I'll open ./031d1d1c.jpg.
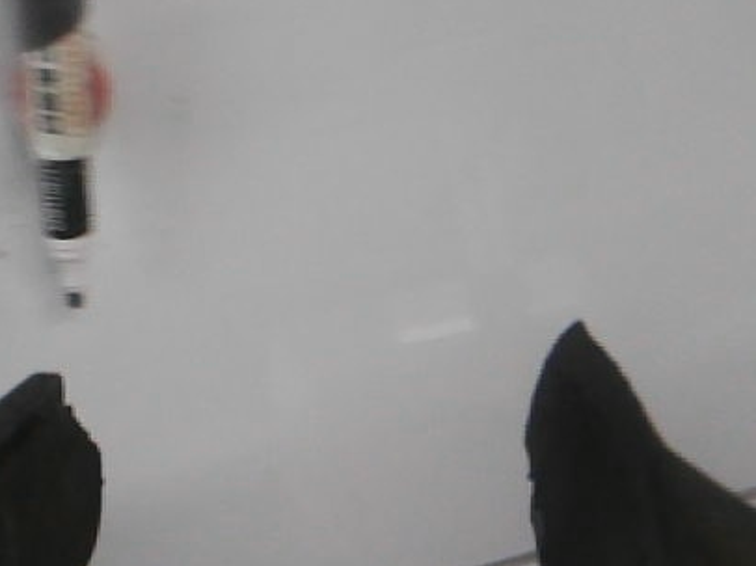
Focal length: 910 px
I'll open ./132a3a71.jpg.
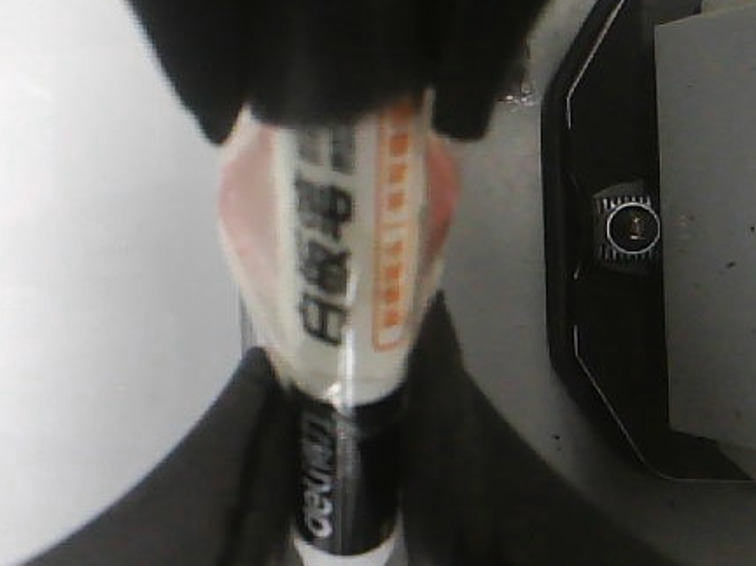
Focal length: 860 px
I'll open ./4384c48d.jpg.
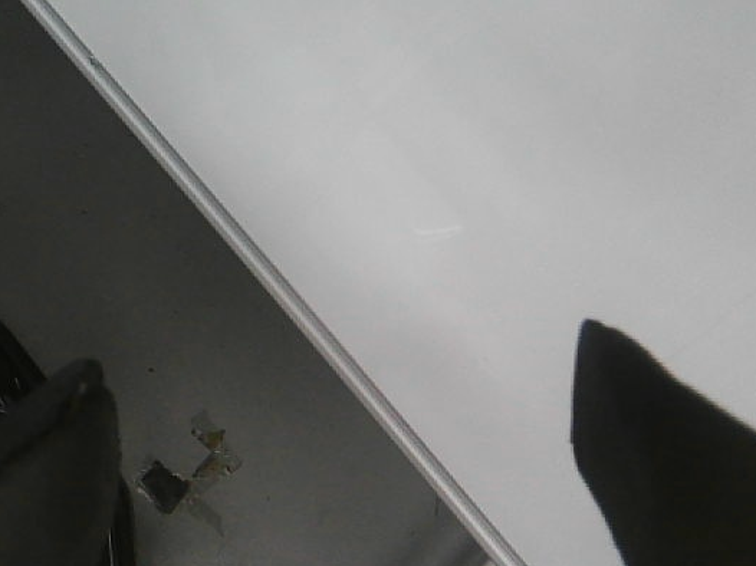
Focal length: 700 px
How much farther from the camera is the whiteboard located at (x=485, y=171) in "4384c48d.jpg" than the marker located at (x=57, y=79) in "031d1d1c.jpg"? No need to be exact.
3 in
